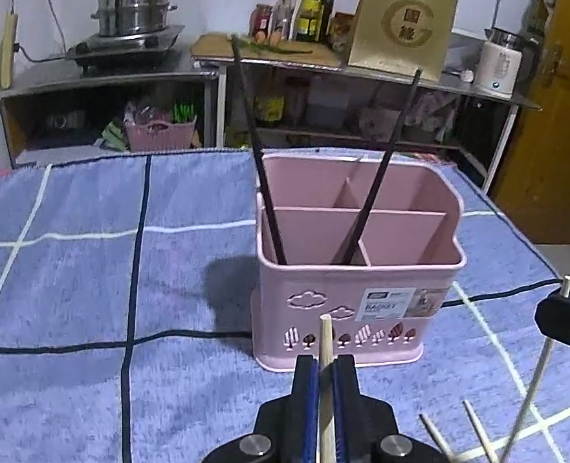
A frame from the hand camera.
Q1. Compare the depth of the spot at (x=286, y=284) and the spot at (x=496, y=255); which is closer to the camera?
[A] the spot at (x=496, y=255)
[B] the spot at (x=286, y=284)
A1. [B] the spot at (x=286, y=284)

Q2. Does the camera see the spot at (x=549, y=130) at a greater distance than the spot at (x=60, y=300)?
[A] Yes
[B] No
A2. [A] Yes

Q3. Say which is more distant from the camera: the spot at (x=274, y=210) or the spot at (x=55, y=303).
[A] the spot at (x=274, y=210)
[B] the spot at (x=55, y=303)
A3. [B] the spot at (x=55, y=303)

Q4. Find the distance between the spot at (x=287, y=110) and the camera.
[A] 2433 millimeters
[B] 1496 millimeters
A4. [B] 1496 millimeters

